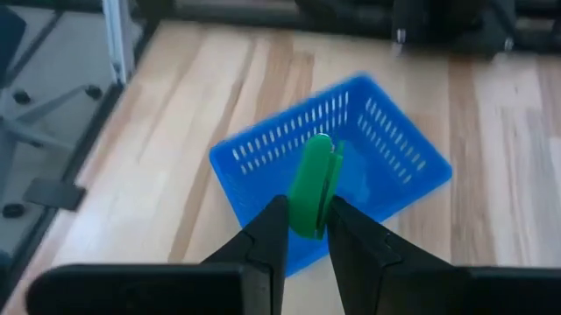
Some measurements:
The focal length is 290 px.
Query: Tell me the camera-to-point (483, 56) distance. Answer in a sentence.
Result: Point (483, 56) has a depth from the camera of 311 mm.
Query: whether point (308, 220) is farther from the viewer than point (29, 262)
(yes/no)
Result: no
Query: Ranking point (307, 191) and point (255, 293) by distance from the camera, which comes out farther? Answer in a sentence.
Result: Ranking point (307, 191) and point (255, 293) by depth, the farther comes out as point (307, 191).
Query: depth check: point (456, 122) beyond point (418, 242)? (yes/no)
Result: yes
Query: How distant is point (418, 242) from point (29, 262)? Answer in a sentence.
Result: A straight line from point (29, 262) to point (418, 242) would be 349 mm long.
